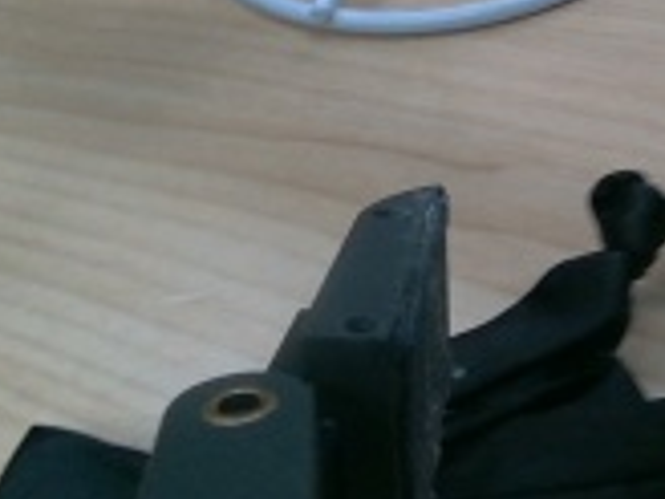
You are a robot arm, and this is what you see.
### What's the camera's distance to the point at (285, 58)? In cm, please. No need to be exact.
22

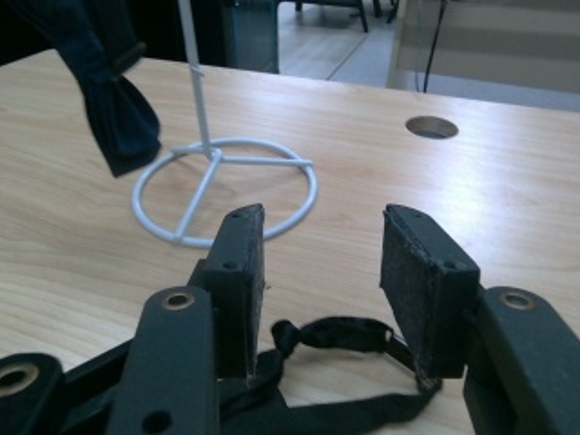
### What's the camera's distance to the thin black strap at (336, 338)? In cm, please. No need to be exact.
19

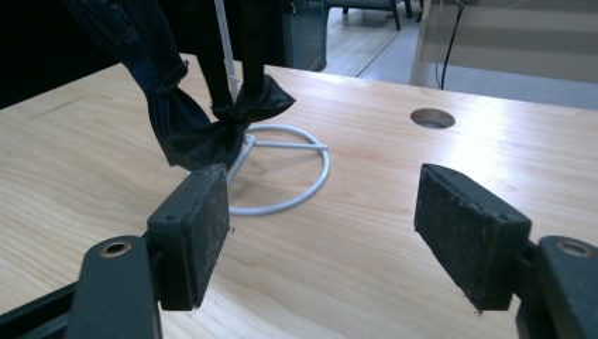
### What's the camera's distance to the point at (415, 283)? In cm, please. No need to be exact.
20

